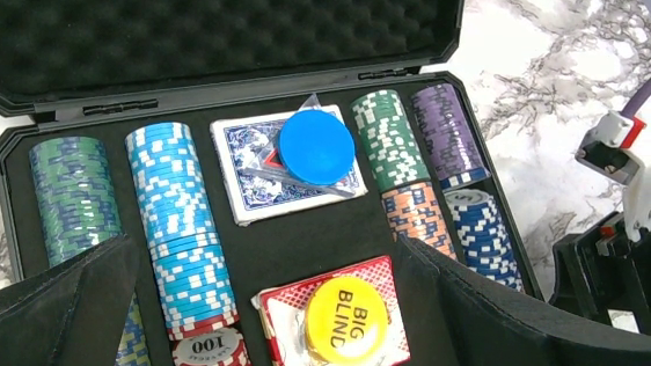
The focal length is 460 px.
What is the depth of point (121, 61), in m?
0.28
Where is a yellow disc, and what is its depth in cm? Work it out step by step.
Pixel: (345, 312)
Edges: (347, 276), (347, 365)
Size in the image = 365 - 276 = 89 px
Real size: about 4.9 cm
Depth = focal length * real size / size in the image = 460 * 4.9 / 89 = 25.3 cm
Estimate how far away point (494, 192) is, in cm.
34.9
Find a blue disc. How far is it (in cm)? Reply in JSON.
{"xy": [315, 145], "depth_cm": 28.0}
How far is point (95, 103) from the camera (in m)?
0.26
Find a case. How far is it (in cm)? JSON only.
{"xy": [107, 22], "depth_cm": 26.9}
